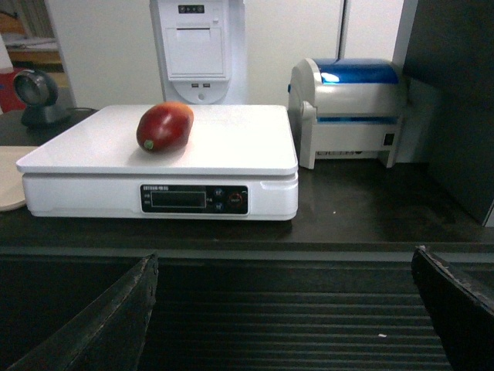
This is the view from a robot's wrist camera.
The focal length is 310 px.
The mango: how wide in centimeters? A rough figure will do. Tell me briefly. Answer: The estimated width of the mango is 7cm.
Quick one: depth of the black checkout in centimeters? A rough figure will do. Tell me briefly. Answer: The black checkout sits 42cm from the camera.
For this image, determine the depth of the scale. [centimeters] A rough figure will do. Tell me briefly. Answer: In camera coordinates, the scale has a depth of 38cm.
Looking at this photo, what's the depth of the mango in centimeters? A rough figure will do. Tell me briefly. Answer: By my estimate, the mango is 37cm from the camera.
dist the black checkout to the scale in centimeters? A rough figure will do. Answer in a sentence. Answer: The straight-line distance between the black checkout and the scale is 24cm.
